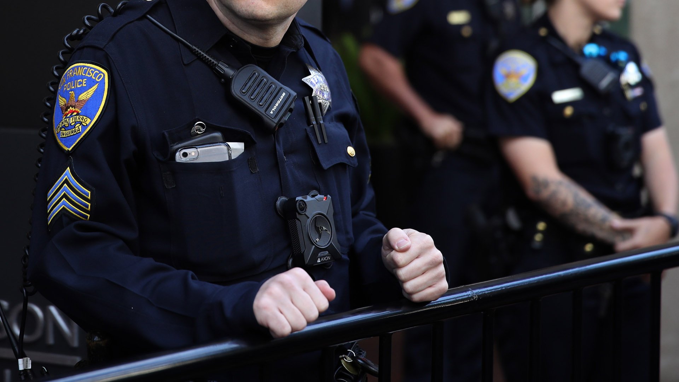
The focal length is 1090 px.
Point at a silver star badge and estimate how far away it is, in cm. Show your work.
Location: (319, 87)
Opposite edges: (307, 64), (327, 110)
Size in pixels = sqrt((327 - 307)^2 + (110 - 64)^2) = 50 px
Real size ≈ 5.7 cm
Depth = focal length * real size / size in pixels = 1090 * 5.7 / 50 = 124.3 cm
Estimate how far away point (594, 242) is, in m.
1.970
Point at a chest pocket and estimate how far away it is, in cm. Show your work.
Location: (217, 209)
Opposite edges: (194, 121), (229, 280)
Size in pixels = sqrt((229 - 194)^2 + (280 - 121)^2) = 163 px
Real size ≈ 16.8 cm
Depth = focal length * real size / size in pixels = 1090 * 16.8 / 163 = 112.3 cm
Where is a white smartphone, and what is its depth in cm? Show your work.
Location: (210, 152)
Opposite edges: (174, 156), (244, 148)
Size in pixels = sqrt((244 - 174)^2 + (156 - 148)^2) = 70 px
Real size ≈ 7.2 cm
Depth = focal length * real size / size in pixels = 1090 * 7.2 / 70 = 112.1 cm
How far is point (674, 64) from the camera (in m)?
2.575
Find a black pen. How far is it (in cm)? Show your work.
Location: (312, 117)
Opposite edges: (305, 97), (320, 143)
Size in pixels = sqrt((320 - 305)^2 + (143 - 97)^2) = 48 px
Real size ≈ 5.4 cm
Depth = focal length * real size / size in pixels = 1090 * 5.4 / 48 = 122.6 cm
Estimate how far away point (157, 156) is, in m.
1.101
